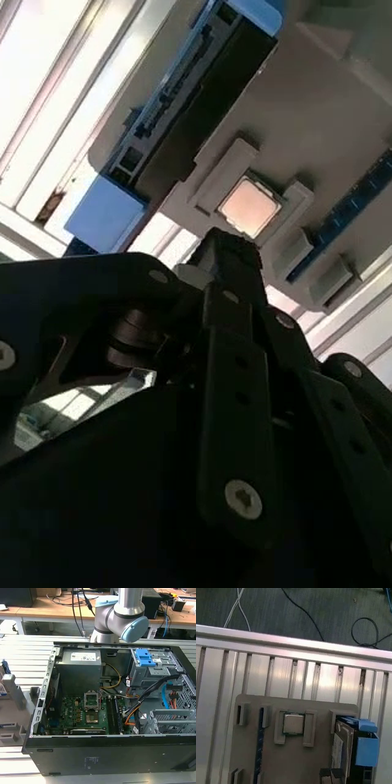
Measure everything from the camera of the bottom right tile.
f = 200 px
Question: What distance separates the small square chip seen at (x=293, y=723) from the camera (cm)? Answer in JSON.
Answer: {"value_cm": 32.6}

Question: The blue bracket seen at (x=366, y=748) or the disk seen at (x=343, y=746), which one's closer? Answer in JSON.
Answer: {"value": "blue bracket"}

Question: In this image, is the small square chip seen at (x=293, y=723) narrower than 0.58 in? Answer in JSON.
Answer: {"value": false}

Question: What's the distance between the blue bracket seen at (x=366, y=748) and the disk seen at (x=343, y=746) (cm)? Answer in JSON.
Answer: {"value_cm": 4.4}

